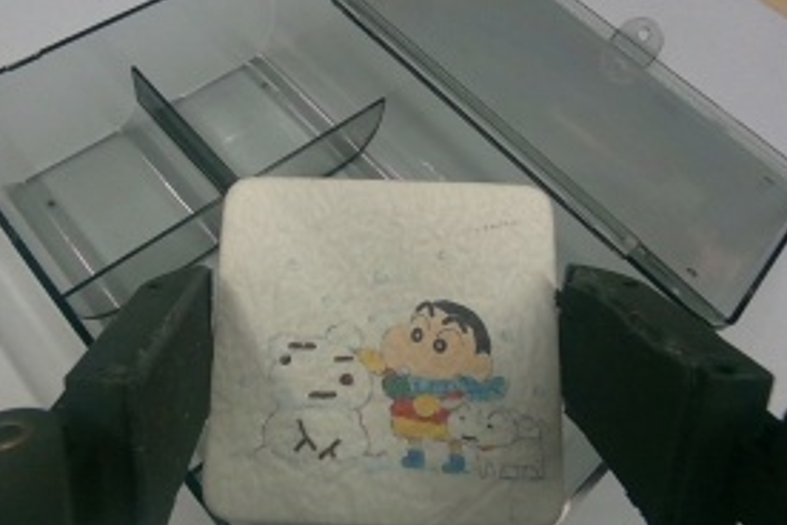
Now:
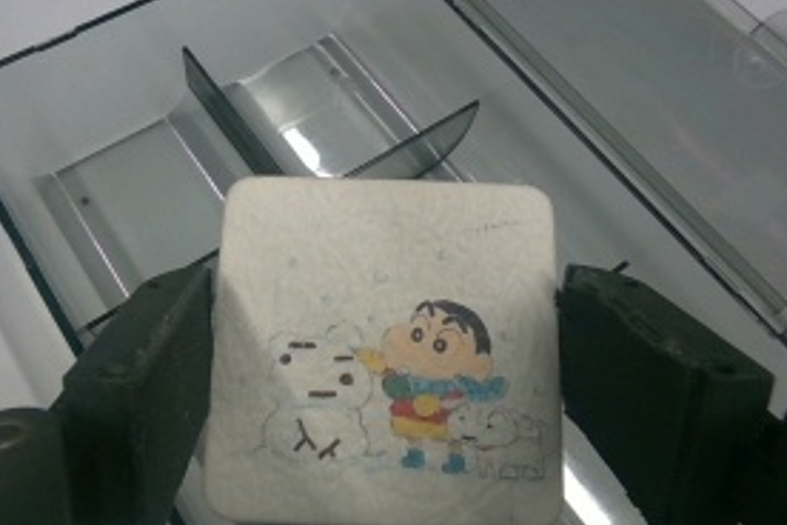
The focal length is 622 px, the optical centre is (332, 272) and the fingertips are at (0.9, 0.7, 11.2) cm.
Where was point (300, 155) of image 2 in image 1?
[242, 156]
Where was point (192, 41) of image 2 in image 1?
[139, 62]
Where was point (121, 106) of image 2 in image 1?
[79, 121]
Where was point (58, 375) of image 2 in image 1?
[55, 374]
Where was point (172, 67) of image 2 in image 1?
[122, 85]
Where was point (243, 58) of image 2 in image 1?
[183, 77]
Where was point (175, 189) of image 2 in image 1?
[133, 192]
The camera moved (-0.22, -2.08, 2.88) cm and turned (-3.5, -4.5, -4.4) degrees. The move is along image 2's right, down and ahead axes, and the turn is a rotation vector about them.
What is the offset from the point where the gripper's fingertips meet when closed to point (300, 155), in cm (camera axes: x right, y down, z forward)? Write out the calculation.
Same point in image 1: (242, 156)
Lens distortion: small
Corrected for the turn = (242, 156) rotated by (3.5, 4.5, 4.4) degrees = (301, 112)
Shift in y = 112 - 155 = -43 px
Pixels from centre = 112 - 272 = -160 px
Depth = (focal length × move down - pixels from centre × move ahead) / shift = (622 × (-2.08) - (-160) × 2.88) / (-43) = (-1293.76 - (-460.8)) / (-43) = -832.96 / (-43) = 19.4 cm
Right of the camera = (x - centre x) × depth / focal length = (300 - 332) × 19.4 / 622 = -1.0 cm
Down from the camera = (y - centre y) × depth / focal length = (155 - 272) × 19.4 / 622 = -3.6 cm
From the fingertips = (right, down, depth) - fingertips = (-1.0, -3.6, 19.4) - (0.9, 0.7, 11.2) = (-1.9, -4.3, 8.2) cm
If I closed now, would that point be between the fingertips? no
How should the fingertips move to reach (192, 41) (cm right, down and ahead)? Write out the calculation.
Same point in image 1: (139, 62)
Lens distortion: small
Corrected for the turn = (139, 62) rotated by (3.5, 4.5, 4.4) degrees = (206, 11)
Shift in y = 11 - 41 = -30 px
Pixels from centre = 11 - 272 = -261 px
Depth = (focal length × move down - pixels from centre × move ahead) / shift = (622 × (-2.08) - (-261) × 2.88) / (-30) = (-1293.76 - (-751.68)) / (-30) = -542.08 / (-30) = 18.1 cm
Right of the camera = (x - centre x) × depth / focal length = (192 - 332) × 18.1 / 622 = -4.1 cm
Down from the camera = (y - centre y) × depth / focal length = (41 - 272) × 18.1 / 622 = -6.7 cm
From the fingertips = (right, down, depth) - fingertips = (-4.1, -6.7, 18.1) - (0.9, 0.7, 11.2) = (-5.0, -7.4, 6.9) cm
If I closed now, would that point be between the fingertips? no
